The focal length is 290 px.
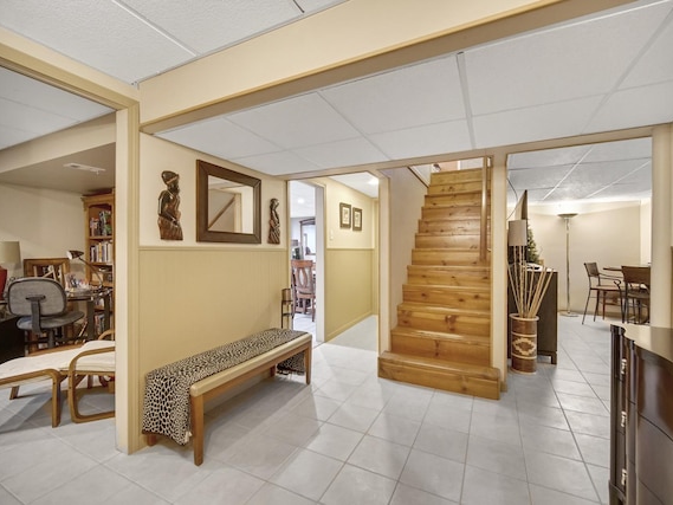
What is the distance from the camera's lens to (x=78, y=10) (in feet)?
4.25

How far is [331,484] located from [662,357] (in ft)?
5.32

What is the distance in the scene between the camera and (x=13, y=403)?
254cm

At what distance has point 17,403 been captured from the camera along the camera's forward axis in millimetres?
2538

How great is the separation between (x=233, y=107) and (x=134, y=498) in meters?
2.17

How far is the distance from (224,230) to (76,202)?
131 inches

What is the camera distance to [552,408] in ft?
7.76

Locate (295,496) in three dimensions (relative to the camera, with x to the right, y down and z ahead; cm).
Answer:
(-22, 130, 156)

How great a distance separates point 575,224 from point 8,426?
27.2ft

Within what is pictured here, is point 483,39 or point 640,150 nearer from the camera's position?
point 483,39

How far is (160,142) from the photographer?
84.1 inches

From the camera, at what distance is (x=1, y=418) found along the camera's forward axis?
2328 mm

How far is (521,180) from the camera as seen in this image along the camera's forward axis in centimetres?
367

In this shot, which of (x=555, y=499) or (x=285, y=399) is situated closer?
(x=555, y=499)

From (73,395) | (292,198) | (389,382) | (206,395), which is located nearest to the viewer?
(206,395)

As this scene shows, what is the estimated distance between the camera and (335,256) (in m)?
4.44

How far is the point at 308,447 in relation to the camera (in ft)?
6.41

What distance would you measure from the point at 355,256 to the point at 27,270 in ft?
14.7

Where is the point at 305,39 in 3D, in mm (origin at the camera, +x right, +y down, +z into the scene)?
(-140, -989, 1364)

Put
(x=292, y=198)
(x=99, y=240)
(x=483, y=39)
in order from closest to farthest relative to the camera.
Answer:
(x=483, y=39) → (x=99, y=240) → (x=292, y=198)

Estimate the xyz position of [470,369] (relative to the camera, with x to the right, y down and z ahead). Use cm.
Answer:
(125, 109, 268)

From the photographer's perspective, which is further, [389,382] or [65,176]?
[65,176]

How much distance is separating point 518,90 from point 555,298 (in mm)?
2884
